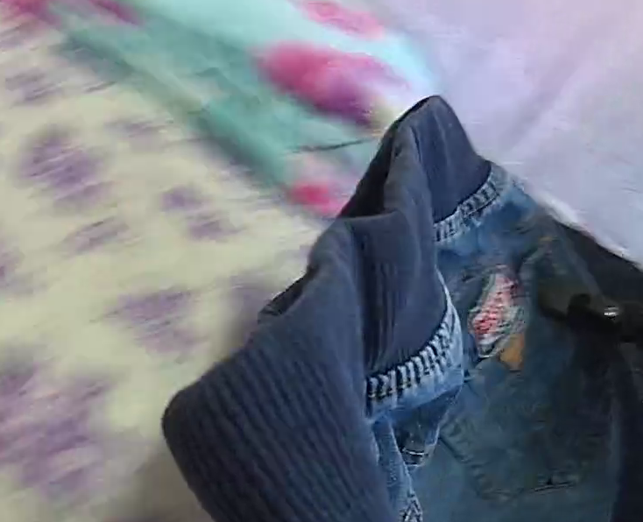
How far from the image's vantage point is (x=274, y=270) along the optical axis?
346mm

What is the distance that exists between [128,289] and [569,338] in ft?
0.737

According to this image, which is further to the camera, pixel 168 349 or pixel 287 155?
pixel 287 155

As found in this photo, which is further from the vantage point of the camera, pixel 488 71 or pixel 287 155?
pixel 488 71

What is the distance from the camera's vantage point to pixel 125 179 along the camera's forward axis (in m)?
0.317

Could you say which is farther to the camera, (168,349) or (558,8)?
(558,8)

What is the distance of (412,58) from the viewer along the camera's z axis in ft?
2.175

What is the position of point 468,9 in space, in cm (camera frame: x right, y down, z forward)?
(21.0, -37.9, 71.5)

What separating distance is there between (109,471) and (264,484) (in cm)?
14.8

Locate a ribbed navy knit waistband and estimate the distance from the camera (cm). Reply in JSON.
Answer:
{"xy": [293, 480], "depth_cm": 6.7}

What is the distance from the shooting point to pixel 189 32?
40.6 cm

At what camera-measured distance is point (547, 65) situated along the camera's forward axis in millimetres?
738

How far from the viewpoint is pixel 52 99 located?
0.326 metres

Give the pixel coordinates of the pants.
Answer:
(512, 454)

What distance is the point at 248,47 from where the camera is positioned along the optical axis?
0.408m

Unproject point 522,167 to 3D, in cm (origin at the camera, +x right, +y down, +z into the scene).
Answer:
(32.0, -16.0, 82.3)

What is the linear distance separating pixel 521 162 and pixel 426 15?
277 millimetres

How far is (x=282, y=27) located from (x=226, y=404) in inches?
16.50

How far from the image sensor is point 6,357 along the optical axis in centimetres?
18.9
